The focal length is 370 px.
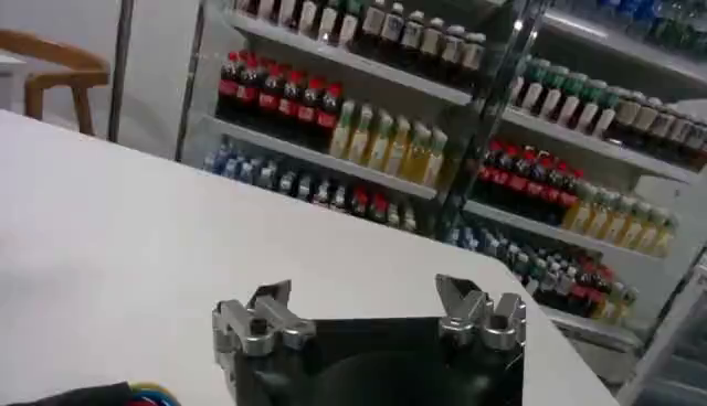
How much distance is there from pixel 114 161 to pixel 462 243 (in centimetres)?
124.7

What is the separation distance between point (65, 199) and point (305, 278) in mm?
290

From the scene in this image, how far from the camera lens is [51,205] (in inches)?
15.55

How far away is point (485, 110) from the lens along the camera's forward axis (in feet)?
3.931

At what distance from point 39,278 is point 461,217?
1514mm

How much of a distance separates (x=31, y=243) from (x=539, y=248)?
1.707 m

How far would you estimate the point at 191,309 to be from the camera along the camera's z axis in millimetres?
319

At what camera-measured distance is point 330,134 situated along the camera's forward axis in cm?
136.7

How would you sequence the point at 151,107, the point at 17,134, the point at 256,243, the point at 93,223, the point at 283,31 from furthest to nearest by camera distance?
1. the point at 151,107
2. the point at 283,31
3. the point at 17,134
4. the point at 256,243
5. the point at 93,223

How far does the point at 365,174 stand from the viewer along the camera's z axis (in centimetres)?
134.8

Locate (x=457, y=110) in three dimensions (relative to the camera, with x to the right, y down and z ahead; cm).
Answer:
(39.2, -38.9, 143.2)

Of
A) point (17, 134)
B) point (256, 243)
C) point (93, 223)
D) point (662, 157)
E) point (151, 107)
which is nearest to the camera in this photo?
point (93, 223)

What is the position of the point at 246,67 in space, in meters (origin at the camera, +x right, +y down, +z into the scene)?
(-0.393, -0.503, 1.289)

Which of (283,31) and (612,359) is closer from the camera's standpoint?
(283,31)

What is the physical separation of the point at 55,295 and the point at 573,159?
6.308 feet

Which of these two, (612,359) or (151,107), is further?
(151,107)

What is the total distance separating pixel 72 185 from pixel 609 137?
1643 mm

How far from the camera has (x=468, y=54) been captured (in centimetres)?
126.4

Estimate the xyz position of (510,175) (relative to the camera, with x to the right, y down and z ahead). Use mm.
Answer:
(584, -130, 1393)

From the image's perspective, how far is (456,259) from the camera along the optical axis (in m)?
0.629

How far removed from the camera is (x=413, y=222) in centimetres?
144.8

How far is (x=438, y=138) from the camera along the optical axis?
1345 millimetres

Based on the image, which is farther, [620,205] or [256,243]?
[620,205]
